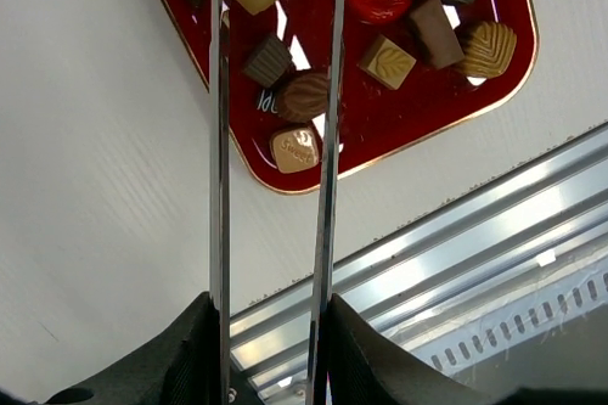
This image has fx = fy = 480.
How much lateral travel brings the tool tip in line with the chocolate near column 433, row 31? Measure in mm. Answer in a sentence.
Answer: The left/right gap between the gripper fingers and the chocolate near column 433, row 31 measures 82 mm to the right.
Horizontal alignment with the red tray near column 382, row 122 requires moving which way, left or right? Answer in a sentence.
Answer: To reach the red tray, the hand has to go right.
Distance the end effector must still advance to come level with the chocolate near column 433, row 31? Measure in mm. Answer in a sentence.
Answer: The remaining forward travel before the fingers are even with the chocolate near column 433, row 31 is 153 mm.
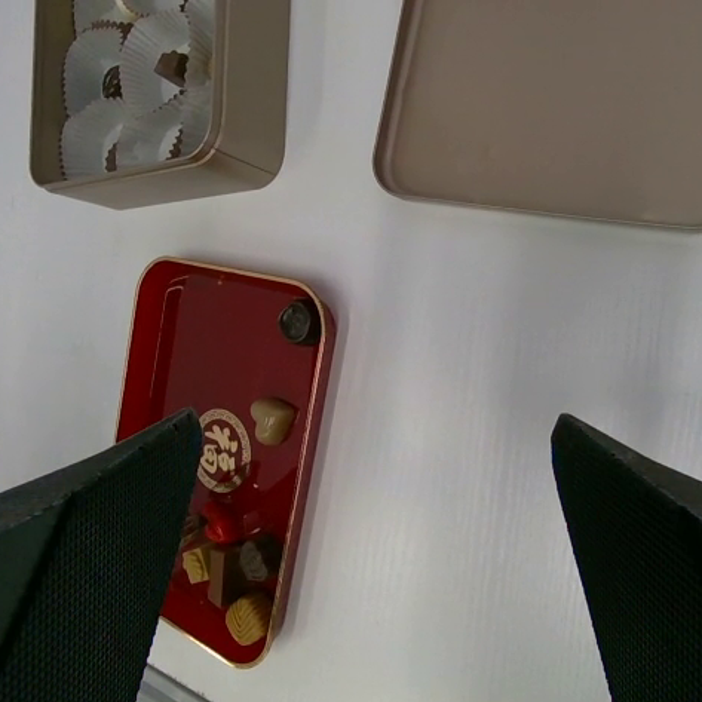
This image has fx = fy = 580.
How much lateral travel brings the tool tip in line with the tray near column 625, row 112? Measure in mm. Answer in a sentence.
Answer: The left/right gap between the gripper fingers and the tray near column 625, row 112 measures 112 mm to the right.
Distance the end effector must still advance to come level with the tray near column 625, row 112? Measure in mm. Answer in a sentence.
Answer: The remaining forward travel before the fingers are even with the tray near column 625, row 112 is 174 mm.
